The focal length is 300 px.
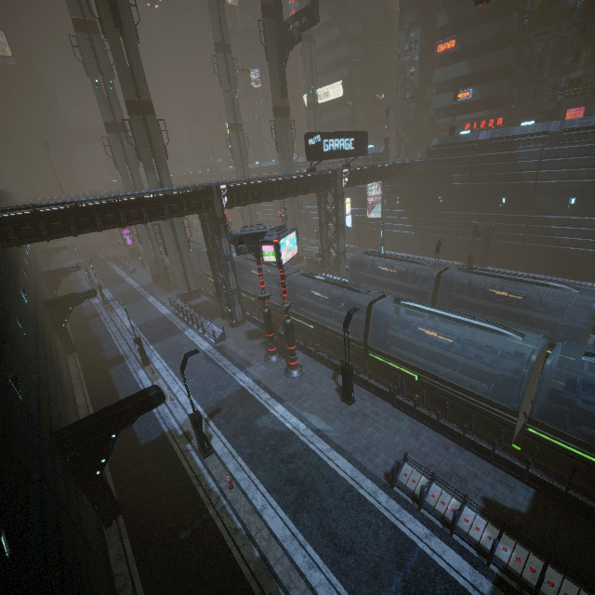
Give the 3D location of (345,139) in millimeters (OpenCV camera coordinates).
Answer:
(4134, -13606, 25688)

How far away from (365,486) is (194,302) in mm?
26033

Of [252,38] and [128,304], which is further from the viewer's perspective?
[252,38]

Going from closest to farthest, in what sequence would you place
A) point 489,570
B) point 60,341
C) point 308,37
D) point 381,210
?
point 489,570 < point 60,341 < point 381,210 < point 308,37

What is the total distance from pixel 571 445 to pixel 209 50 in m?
105

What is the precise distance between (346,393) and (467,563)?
8144 millimetres

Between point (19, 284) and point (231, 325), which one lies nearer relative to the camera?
point (19, 284)

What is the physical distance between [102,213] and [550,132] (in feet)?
122

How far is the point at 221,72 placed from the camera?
3941 cm

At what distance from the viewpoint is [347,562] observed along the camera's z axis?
33.7 feet

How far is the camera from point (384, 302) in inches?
721

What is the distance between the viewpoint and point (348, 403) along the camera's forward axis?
16750 millimetres

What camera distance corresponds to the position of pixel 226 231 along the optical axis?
77.9ft

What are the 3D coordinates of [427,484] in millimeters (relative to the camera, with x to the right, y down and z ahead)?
(5136, 7419, 11781)

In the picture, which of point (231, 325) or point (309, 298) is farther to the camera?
point (231, 325)

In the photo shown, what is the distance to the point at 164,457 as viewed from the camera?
14.9 meters

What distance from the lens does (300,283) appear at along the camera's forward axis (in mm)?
24750

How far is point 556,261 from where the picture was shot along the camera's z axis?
29.5 meters

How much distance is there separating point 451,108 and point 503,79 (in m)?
6.27

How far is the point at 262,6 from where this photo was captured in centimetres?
3062

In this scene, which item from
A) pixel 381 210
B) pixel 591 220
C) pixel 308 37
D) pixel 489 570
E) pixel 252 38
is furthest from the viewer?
pixel 252 38

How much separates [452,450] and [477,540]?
12.7 feet

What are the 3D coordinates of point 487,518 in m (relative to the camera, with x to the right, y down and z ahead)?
(7.07, 8.22, 11.07)
